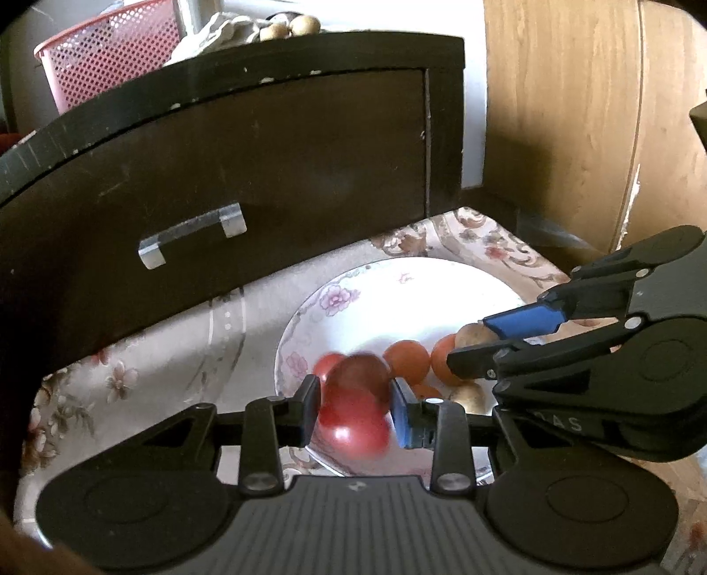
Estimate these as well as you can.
Check whether the distance from the camera to pixel (312,287) is below 10 centimeters.
no
farther from camera: the tomato at (353,424) or pixel (434,271)? Use a full sentence.
Seen from the camera, of the tomato at (353,424) and pixel (434,271) the further one is pixel (434,271).
Does pixel (563,86) appear deeper in the image than pixel (506,293)?
yes
